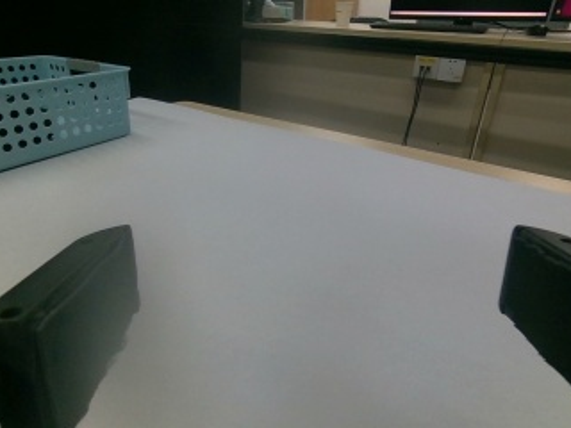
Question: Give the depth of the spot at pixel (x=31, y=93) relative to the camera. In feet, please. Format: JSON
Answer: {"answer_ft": 1.3}

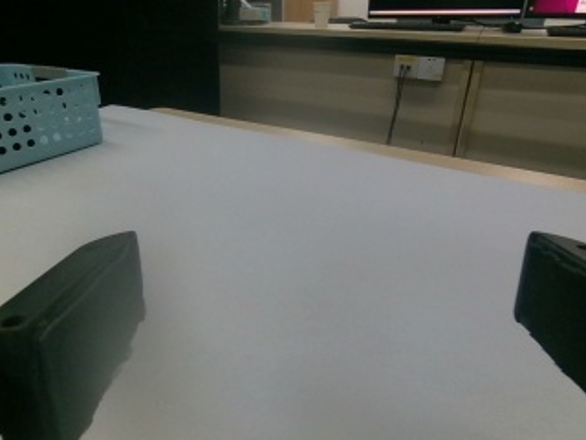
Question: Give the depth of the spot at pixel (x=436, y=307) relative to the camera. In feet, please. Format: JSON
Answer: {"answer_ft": 0.8}

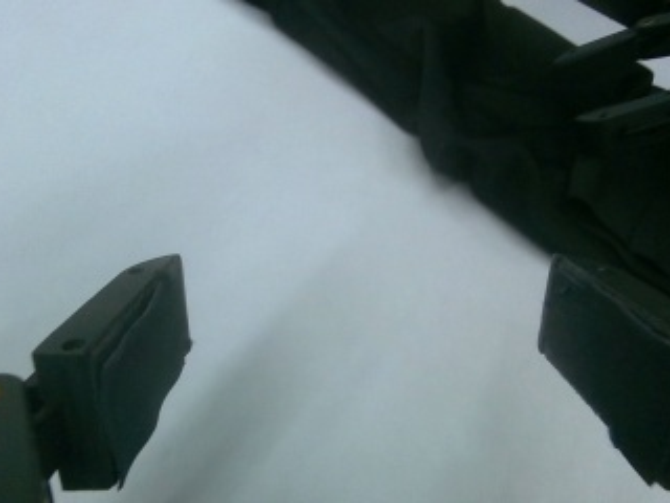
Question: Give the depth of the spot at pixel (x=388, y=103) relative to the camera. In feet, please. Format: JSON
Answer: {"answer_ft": 0.8}

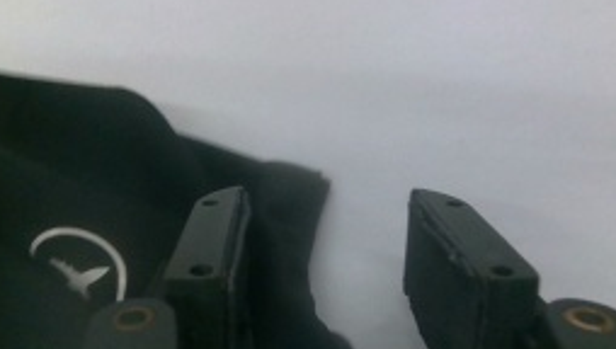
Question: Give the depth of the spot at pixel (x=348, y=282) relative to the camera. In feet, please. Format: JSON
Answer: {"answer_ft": 0.4}

